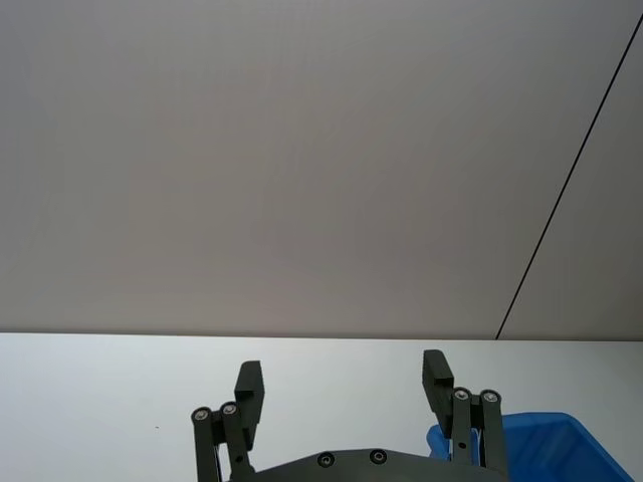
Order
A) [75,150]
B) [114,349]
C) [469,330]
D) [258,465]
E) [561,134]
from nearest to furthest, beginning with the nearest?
1. [258,465]
2. [75,150]
3. [114,349]
4. [561,134]
5. [469,330]

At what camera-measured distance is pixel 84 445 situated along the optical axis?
34.5cm

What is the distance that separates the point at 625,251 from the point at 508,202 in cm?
25.1

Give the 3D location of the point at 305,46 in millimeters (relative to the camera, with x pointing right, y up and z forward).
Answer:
(-18, 193, 404)

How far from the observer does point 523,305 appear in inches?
24.76

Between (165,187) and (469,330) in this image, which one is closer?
(165,187)

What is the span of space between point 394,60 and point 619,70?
29.7 centimetres

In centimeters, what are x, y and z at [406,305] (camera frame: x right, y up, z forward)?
(12.1, -10.3, 57.7)

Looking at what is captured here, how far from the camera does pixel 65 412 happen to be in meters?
0.368

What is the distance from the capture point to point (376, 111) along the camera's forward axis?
448 mm

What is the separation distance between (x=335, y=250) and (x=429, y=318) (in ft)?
0.657

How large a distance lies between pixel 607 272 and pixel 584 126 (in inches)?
10.43

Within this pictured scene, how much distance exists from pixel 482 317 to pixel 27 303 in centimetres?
61.9

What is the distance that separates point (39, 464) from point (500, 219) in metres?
0.569

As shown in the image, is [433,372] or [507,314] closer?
[433,372]

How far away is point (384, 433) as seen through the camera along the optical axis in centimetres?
43.3

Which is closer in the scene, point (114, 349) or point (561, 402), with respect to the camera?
point (114, 349)

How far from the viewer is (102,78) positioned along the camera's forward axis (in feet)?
1.253

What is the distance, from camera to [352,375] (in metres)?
0.499

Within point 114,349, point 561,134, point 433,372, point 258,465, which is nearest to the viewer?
point 433,372

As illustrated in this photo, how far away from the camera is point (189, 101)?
40.3cm

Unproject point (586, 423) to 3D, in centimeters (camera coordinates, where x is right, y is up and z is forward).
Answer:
(34.2, -24.5, 51.0)

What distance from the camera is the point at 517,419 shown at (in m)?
0.392
